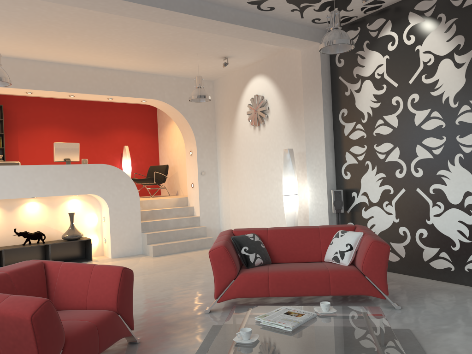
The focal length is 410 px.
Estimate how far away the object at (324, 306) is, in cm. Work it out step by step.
Opposite edges: (315, 311), (334, 308)
Real size ≈ 14.9 cm
Size in the image = sqrt((334 - 315)^2 + (311 - 308)^2) = 19 px
Distance from the camera = focal length * real size / size in the image = 410 * 14.9 / 19 = 321.5 cm
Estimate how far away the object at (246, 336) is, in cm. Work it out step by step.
Opposite edges: (233, 338), (258, 338)
Real size ≈ 15.9 cm
Size in the image = 258 - 233 = 25 px
Distance from the camera = focal length * real size / size in the image = 410 * 15.9 / 25 = 260.8 cm
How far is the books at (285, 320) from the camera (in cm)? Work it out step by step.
Opposite edges: (255, 319), (316, 314)
Real size ≈ 44.9 cm
Size in the image = sqrt((316 - 255)^2 + (319 - 314)^2) = 61 px
Distance from the camera = focal length * real size / size in the image = 410 * 44.9 / 61 = 301.8 cm
